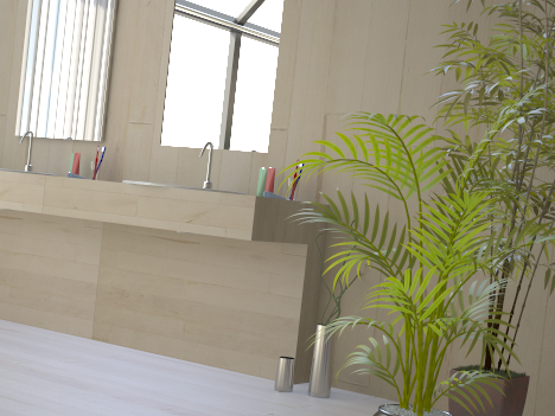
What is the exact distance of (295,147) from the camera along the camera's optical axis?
4656mm

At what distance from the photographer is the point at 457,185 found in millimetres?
2847

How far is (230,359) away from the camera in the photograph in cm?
462

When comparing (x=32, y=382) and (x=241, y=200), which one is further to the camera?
(x=241, y=200)

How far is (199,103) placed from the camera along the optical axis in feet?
16.4

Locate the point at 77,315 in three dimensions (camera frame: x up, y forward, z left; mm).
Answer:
(-536, 5191, 991)

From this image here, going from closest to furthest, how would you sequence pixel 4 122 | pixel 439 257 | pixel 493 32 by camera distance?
pixel 439 257, pixel 493 32, pixel 4 122

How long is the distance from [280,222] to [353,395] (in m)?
0.78

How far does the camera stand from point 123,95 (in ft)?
17.3

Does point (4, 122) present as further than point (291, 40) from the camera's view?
Yes

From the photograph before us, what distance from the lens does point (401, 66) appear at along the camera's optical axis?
4372 mm

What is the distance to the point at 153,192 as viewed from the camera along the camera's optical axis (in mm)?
4414

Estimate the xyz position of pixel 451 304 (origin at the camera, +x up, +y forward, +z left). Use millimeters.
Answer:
(-280, 3046, -505)

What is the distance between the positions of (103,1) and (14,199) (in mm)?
1163

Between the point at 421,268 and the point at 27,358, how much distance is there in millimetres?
2263

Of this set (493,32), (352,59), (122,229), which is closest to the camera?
(493,32)

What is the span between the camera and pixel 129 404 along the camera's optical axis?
11.9 ft

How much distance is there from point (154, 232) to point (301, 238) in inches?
34.3

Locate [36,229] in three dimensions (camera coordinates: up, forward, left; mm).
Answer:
(-111, 5405, 1242)

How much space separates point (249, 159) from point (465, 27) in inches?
46.0

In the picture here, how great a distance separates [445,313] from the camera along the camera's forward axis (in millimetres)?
3016

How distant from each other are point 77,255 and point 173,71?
1027mm

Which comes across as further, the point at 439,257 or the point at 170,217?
the point at 170,217
